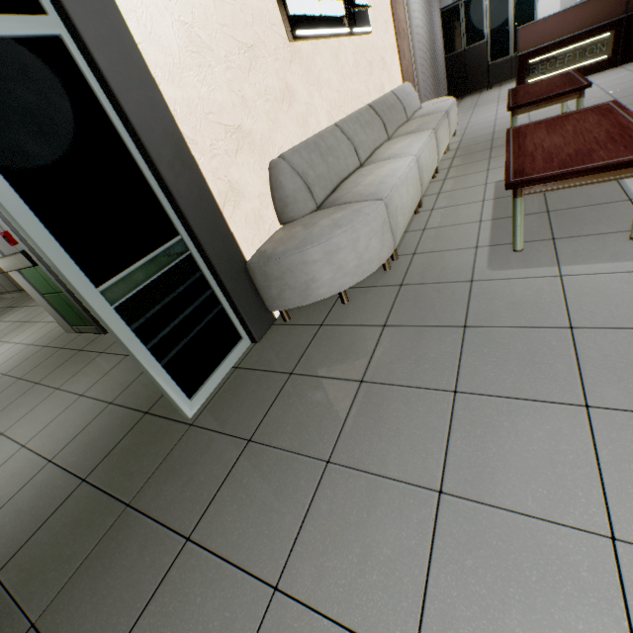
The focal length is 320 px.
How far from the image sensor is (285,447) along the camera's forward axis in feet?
5.37

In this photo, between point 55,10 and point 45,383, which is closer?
point 55,10

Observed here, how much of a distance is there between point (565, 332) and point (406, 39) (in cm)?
723

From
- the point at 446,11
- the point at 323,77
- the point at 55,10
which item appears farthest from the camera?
the point at 446,11

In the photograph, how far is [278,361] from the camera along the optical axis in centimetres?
224

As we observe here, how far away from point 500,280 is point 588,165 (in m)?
0.79

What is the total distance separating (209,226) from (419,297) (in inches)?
60.7

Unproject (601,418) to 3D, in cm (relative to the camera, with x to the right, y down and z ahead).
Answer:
(112, 40, 125)

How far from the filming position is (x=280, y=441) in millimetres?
1678

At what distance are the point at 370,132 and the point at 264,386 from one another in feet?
11.2

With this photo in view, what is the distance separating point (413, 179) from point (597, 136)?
1.39 meters

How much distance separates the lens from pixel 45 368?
3.57 meters

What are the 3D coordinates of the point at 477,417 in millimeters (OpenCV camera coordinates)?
(721, 455, 1420)

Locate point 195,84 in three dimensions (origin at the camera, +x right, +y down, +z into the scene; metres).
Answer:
(-0.79, -1.51, 2.05)

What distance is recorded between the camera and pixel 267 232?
266 centimetres

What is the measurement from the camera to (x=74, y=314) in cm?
385

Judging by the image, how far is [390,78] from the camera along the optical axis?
540cm

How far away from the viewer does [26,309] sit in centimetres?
643

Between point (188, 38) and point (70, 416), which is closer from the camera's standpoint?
point (188, 38)

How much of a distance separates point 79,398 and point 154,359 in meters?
1.52

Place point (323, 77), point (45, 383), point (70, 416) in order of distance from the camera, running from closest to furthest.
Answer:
point (70, 416) < point (45, 383) < point (323, 77)

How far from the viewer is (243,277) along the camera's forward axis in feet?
7.80

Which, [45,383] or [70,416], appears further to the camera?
[45,383]
